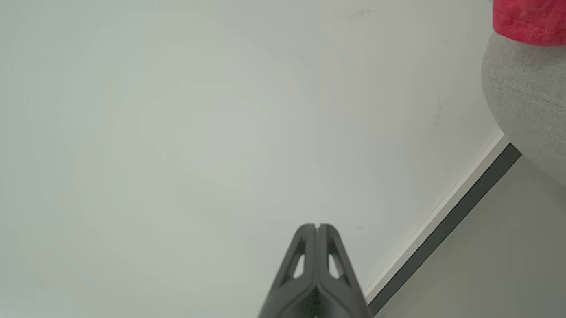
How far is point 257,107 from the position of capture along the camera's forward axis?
63.2 centimetres

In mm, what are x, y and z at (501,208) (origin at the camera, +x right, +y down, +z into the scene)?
(436, 94, 621)

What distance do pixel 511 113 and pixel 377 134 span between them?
0.32 metres

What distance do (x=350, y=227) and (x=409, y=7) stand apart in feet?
1.40

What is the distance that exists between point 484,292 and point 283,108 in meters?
0.51

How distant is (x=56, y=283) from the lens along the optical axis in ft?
2.69

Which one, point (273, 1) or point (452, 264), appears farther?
point (452, 264)

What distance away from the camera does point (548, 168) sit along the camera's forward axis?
0.998 ft

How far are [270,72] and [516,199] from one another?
51.7cm

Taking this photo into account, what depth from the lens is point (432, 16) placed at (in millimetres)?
557

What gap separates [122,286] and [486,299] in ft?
2.65

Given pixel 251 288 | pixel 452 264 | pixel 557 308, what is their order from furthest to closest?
1. pixel 251 288
2. pixel 452 264
3. pixel 557 308

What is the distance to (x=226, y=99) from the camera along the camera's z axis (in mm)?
631

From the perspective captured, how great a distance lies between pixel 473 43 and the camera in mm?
566

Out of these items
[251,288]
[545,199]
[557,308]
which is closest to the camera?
[557,308]

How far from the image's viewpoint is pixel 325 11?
56.7 cm

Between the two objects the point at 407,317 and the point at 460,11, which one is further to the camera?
the point at 407,317

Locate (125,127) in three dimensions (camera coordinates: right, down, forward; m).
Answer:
(-0.285, -0.054, 0.660)

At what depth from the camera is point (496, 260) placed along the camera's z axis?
57.0 cm

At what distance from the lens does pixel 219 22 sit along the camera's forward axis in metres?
0.58

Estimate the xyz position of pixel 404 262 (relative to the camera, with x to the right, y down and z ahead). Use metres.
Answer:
(0.281, 0.239, 0.733)

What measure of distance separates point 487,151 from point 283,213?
0.43 meters
